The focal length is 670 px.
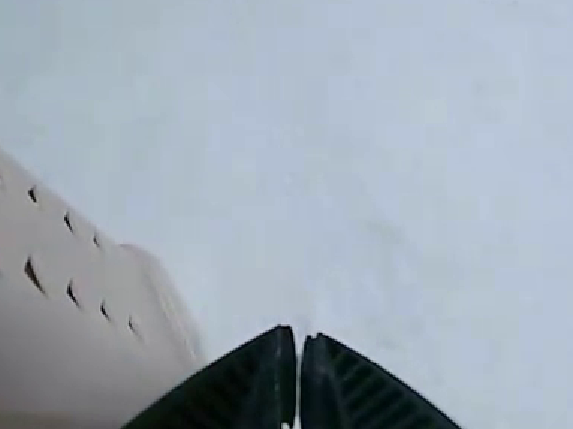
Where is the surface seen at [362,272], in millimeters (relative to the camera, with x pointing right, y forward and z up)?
(25, 222, -19)

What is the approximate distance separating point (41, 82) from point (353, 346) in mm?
162

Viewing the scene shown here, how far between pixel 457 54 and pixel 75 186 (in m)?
0.147

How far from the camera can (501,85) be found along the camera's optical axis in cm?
23.8

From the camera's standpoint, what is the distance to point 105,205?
25.1 centimetres

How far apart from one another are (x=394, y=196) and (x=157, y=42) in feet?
0.374

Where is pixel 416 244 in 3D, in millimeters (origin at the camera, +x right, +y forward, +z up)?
(43, 222, -10)

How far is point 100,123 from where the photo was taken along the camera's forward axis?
265 mm

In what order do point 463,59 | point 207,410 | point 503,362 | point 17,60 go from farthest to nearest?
point 17,60 → point 463,59 → point 503,362 → point 207,410

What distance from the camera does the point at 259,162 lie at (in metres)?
0.246

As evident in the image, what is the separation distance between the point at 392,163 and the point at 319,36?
0.060 metres

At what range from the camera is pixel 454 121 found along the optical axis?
9.30 inches

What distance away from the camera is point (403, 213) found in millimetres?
227

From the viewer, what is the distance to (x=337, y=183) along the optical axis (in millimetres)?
236

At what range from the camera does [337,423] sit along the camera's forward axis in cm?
11.0

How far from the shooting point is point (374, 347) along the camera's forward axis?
21.2 centimetres

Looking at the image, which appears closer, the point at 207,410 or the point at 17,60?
the point at 207,410

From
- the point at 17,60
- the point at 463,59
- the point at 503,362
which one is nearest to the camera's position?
the point at 503,362

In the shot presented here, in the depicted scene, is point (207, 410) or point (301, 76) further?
point (301, 76)

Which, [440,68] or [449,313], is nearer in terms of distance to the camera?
[449,313]

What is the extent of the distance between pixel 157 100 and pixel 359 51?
0.078 meters

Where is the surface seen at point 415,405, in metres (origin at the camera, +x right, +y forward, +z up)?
(0.021, 0.108, -0.032)

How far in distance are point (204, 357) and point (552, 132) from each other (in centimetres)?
14.0
